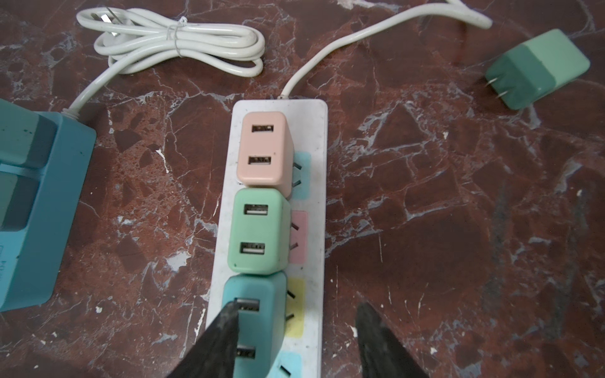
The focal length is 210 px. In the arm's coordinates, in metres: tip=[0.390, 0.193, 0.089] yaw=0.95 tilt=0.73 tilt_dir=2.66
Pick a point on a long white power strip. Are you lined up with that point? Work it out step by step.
Long white power strip: at (316, 202)
Where the gripper would land if lowered straight down: (301, 291)
Offset right in the picture: about 0.011 m
Offset up in the picture: about 0.055 m
Picture right, in the arm's axes = (cos(yaw), sin(yaw)) = (cos(0.95), sin(0.95)) = (0.582, 0.813)
Picture up, in the arm's axes = (-sin(yaw), cos(yaw)) = (-0.813, 0.582)
Move = offset right * picture right + offset up * picture up = 0.011 * (0.582, 0.813) + 0.055 * (-0.813, 0.582) = (-0.038, 0.041) m
Goal = tip + move = (0.390, 0.193) + (-0.038, 0.041) = (0.352, 0.234) m
Distance to move = sqrt((-0.038)^2 + 0.041^2) = 0.056 m
Lined up (within 0.02 m)? 0.056 >= 0.02, so no
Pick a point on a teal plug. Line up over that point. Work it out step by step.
Teal plug: at (255, 290)
Where the gripper would land if lowered straight down: (301, 291)
Offset right in the picture: about -0.017 m
Offset up in the picture: about 0.007 m
Picture right, in the arm's axes = (cos(yaw), sin(yaw)) = (cos(0.95), sin(0.95)) = (0.582, 0.813)
Picture up, in the arm's axes = (-sin(yaw), cos(yaw)) = (-0.813, 0.582)
Move = offset right * picture right + offset up * picture up = -0.017 * (0.582, 0.813) + 0.007 * (-0.813, 0.582) = (-0.016, -0.010) m
Goal = tip + move = (0.390, 0.193) + (-0.016, -0.010) = (0.374, 0.183) m
Distance to move = sqrt((-0.016)^2 + (-0.010)^2) = 0.019 m
Lined up to begin with (within 0.02 m)? 0.019 < 0.02, so yes
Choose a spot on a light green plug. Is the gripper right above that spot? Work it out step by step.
Light green plug: at (257, 229)
Where the gripper would land if lowered straight down: (301, 291)
Offset right in the picture: about -0.018 m
Offset up in the picture: about 0.034 m
Picture right, in the arm's axes = (cos(yaw), sin(yaw)) = (cos(0.95), sin(0.95)) = (0.582, 0.813)
Picture up, in the arm's axes = (-sin(yaw), cos(yaw)) = (-0.813, 0.582)
Move = offset right * picture right + offset up * picture up = -0.018 * (0.582, 0.813) + 0.034 * (-0.813, 0.582) = (-0.038, 0.005) m
Goal = tip + move = (0.390, 0.193) + (-0.038, 0.005) = (0.352, 0.198) m
Distance to move = sqrt((-0.038)^2 + 0.005^2) = 0.038 m
Lined up (within 0.02 m)? 0.038 >= 0.02, so no
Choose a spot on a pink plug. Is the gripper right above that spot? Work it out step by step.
Pink plug: at (262, 147)
Where the gripper would land if lowered straight down: (301, 291)
Offset right in the picture: about -0.017 m
Offset up in the picture: about 0.075 m
Picture right, in the arm's axes = (cos(yaw), sin(yaw)) = (cos(0.95), sin(0.95)) = (0.582, 0.813)
Picture up, in the arm's axes = (-sin(yaw), cos(yaw)) = (-0.813, 0.582)
Move = offset right * picture right + offset up * picture up = -0.017 * (0.582, 0.813) + 0.075 * (-0.813, 0.582) = (-0.071, 0.030) m
Goal = tip + move = (0.390, 0.193) + (-0.071, 0.030) = (0.319, 0.223) m
Distance to move = sqrt((-0.071)^2 + 0.030^2) = 0.077 m
Lined up (within 0.02 m)? 0.077 >= 0.02, so no
